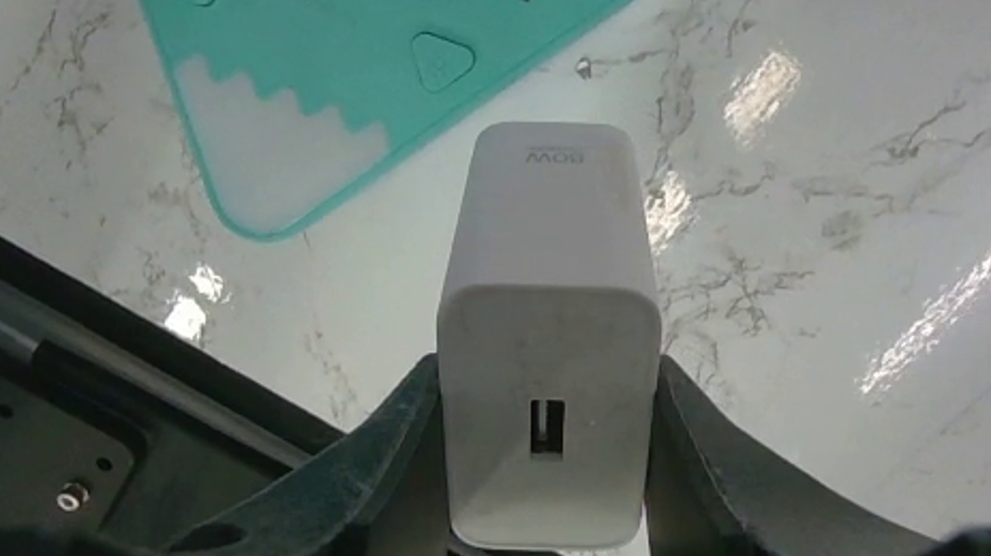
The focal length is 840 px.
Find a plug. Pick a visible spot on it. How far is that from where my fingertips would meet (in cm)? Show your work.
Where the fingertips would meet: pixel (548, 369), depth ≈ 14.9 cm
Plug: pixel (551, 323), depth ≈ 11.9 cm
Forward = object depth - fingertip depth = 11.9 - 14.9 = -3.0 cm
Right of the fingertips ≈ 0.1 cm
Down from the fingertips ≈ -1.1 cm
Straight-line distance = √(forward² + right² + down²) = √((-3.0)² + 0.1² + (-1.1)²) = 3.2 cm
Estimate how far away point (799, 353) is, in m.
0.282
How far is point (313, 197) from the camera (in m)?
0.227
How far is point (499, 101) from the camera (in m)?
0.252
